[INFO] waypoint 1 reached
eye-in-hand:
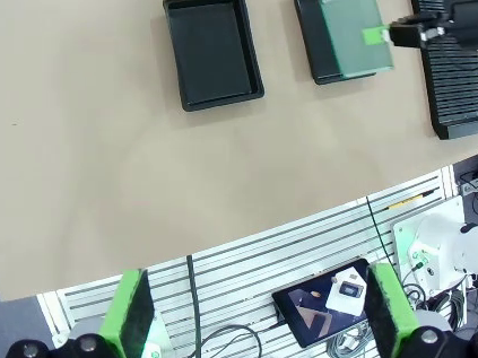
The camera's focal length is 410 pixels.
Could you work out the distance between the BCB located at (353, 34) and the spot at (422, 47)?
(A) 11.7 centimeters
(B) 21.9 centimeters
(A) 11.7 centimeters
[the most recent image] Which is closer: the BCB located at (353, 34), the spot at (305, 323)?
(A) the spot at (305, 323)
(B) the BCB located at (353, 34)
(B) the BCB located at (353, 34)
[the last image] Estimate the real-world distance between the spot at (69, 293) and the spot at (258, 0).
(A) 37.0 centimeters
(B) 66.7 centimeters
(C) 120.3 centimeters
(B) 66.7 centimeters
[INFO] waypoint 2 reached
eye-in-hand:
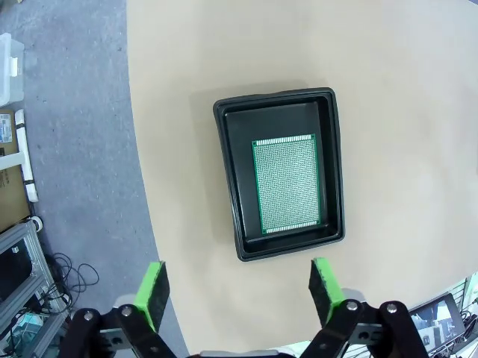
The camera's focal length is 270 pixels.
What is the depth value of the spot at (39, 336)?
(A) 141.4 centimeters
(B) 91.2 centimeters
(B) 91.2 centimeters
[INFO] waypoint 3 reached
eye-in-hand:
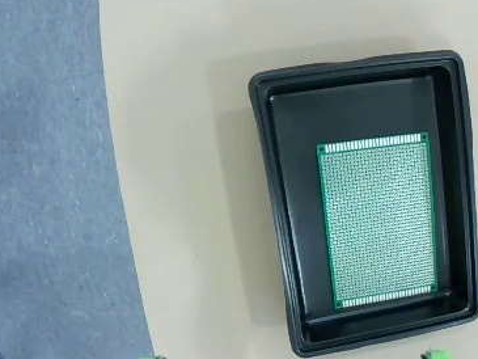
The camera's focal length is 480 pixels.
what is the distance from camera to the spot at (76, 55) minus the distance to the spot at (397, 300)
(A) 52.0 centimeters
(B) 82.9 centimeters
(B) 82.9 centimeters
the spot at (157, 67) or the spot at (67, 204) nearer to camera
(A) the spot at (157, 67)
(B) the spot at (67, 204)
(A) the spot at (157, 67)
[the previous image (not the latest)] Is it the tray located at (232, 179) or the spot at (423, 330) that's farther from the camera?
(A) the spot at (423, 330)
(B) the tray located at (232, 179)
(A) the spot at (423, 330)
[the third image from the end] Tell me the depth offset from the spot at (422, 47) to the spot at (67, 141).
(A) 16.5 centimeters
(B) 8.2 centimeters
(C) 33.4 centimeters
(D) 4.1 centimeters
(A) 16.5 centimeters
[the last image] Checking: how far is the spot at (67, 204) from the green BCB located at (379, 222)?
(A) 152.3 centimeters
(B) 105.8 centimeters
(B) 105.8 centimeters
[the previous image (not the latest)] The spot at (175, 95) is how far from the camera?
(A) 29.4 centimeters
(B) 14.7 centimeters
(A) 29.4 centimeters
